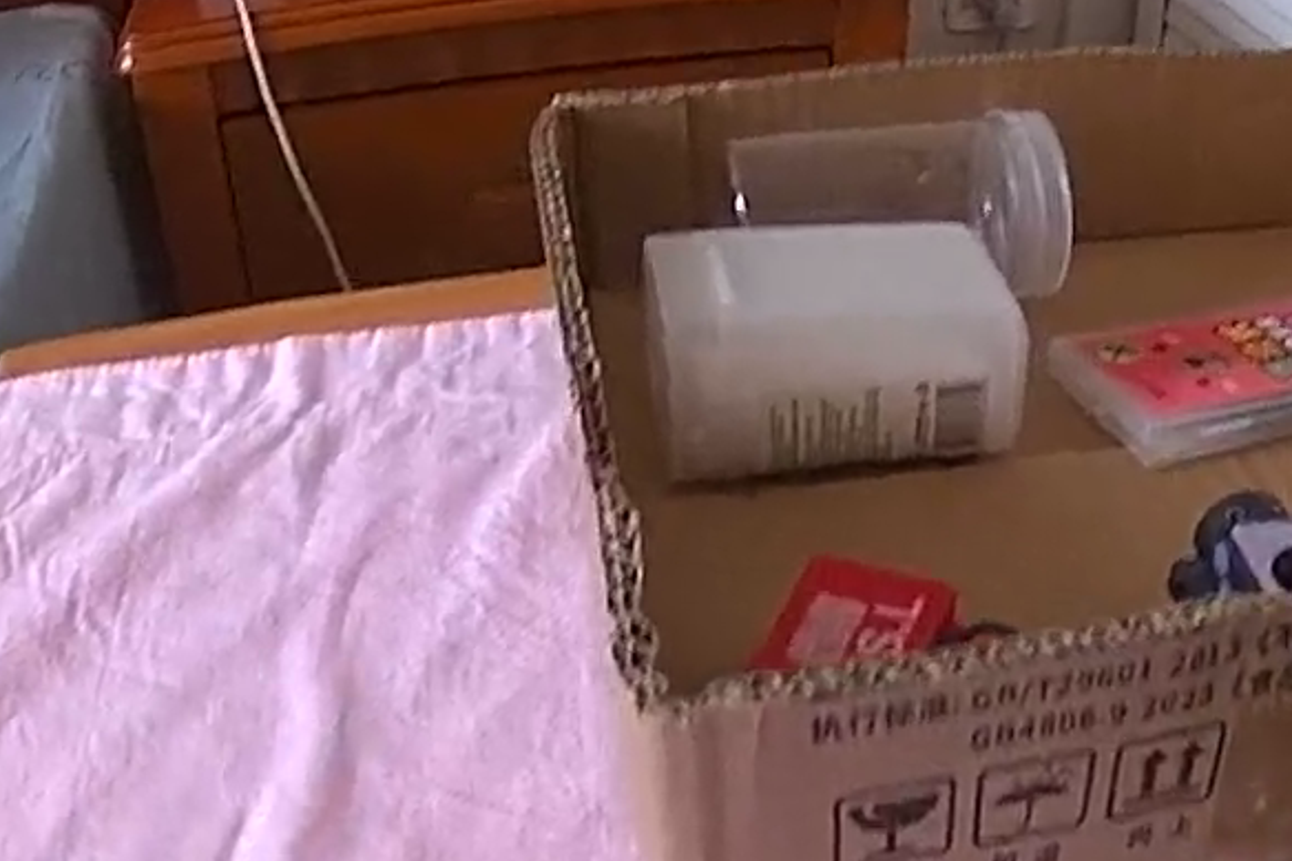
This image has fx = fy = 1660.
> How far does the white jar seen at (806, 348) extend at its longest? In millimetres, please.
Maybe 86 mm.
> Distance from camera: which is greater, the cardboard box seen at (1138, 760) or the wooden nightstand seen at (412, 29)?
The wooden nightstand is the farther one.
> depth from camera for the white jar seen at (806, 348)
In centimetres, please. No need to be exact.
Looks like 36 cm.
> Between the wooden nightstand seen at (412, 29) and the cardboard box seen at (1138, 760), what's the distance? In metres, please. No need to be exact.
About 0.77 m apart.
